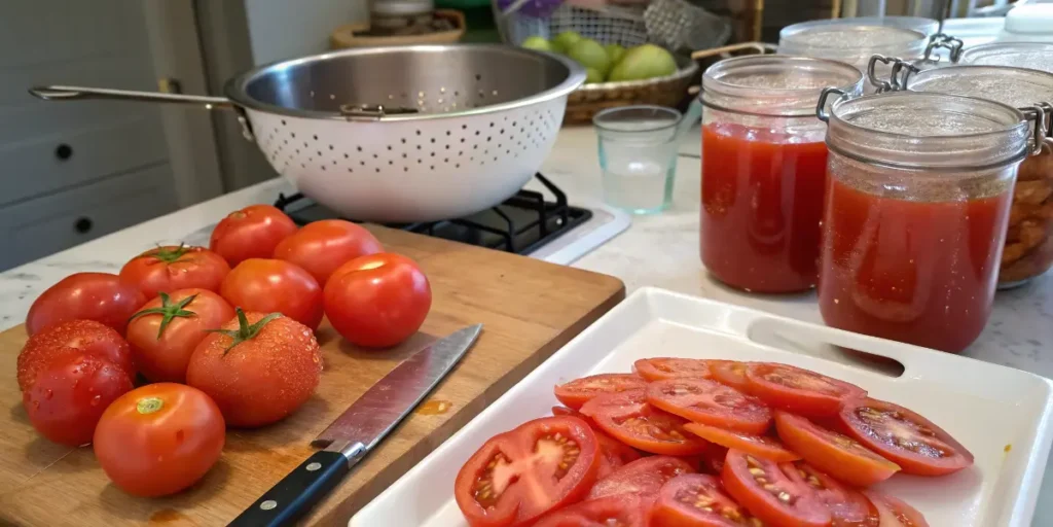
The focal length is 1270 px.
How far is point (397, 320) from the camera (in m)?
0.724
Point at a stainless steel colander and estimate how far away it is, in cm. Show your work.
Location: (396, 125)
Edges: (30, 91), (556, 129)
Apparent span = √((556 − 30)² + (129 − 91)²) = 527 px
Real span ≈ 37.3 cm
Distance = focal length × real span ÷ apparent span = 1270 × 37.3 ÷ 527 = 89.9 cm
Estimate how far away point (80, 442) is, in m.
0.653
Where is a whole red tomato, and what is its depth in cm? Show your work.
Location: (257, 367)
Edges: (186, 382), (320, 355)
Apparent span = √((320 − 186)² + (382 − 355)²) = 137 px
Real span ≈ 7.0 cm
Distance = focal length × real span ÷ apparent span = 1270 × 7.0 ÷ 137 = 64.9 cm
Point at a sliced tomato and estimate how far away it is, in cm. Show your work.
Location: (905, 437)
Edges: (841, 409), (967, 466)
Apparent span = √((967 − 841)² + (466 − 409)²) = 138 px
Real span ≈ 6.7 cm
Distance = focal length × real span ÷ apparent span = 1270 × 6.7 ÷ 138 = 61.7 cm
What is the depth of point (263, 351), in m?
0.650
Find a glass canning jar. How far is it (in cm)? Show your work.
Location: (916, 214)
Edges: (897, 339), (935, 94)
Apparent span = √((935 − 897)² + (339 − 94)²) = 248 px
Real span ≈ 13.1 cm
Distance = focal length × real span ÷ apparent span = 1270 × 13.1 ÷ 248 = 67.1 cm
